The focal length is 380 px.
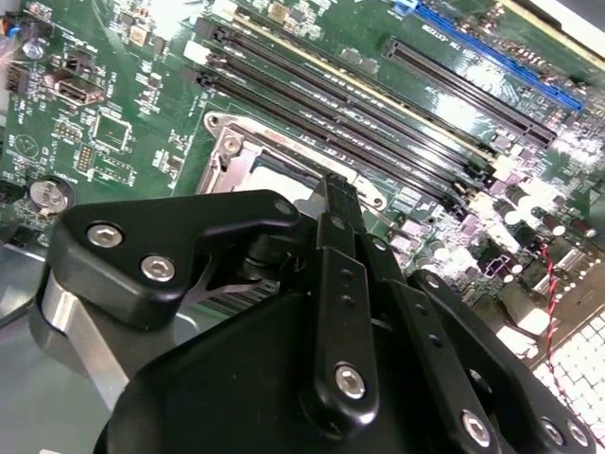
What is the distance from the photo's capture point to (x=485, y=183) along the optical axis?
17.9 cm

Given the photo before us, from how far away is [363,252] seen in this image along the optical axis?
120 mm

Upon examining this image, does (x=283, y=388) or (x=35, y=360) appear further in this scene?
(x=35, y=360)

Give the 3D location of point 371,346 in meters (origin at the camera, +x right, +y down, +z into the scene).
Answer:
(0.014, 0.024, 0.074)

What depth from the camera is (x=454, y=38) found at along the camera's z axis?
16.3 cm

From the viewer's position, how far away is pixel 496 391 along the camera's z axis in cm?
9.1

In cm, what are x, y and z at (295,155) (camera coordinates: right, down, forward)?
(-0.3, -3.5, 18.8)

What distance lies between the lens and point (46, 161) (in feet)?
0.653

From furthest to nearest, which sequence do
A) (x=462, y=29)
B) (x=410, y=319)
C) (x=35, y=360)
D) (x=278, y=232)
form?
(x=35, y=360) → (x=462, y=29) → (x=278, y=232) → (x=410, y=319)

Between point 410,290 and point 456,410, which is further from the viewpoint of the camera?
point 410,290

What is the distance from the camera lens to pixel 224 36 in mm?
155

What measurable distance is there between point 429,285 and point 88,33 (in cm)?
18.1

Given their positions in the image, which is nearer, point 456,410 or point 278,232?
point 456,410

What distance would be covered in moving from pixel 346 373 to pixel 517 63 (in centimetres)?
15.7

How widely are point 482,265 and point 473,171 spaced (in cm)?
5.6

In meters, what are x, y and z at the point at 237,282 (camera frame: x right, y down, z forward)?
(-0.019, 0.017, 0.110)

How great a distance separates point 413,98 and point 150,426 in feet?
0.553

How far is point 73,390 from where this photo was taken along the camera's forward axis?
0.171 metres

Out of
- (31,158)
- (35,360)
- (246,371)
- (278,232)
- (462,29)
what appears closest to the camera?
(246,371)

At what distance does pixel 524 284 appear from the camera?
0.212 metres

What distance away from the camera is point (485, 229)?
20.7cm

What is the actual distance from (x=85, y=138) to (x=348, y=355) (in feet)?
0.608

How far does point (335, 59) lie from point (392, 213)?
0.277 feet
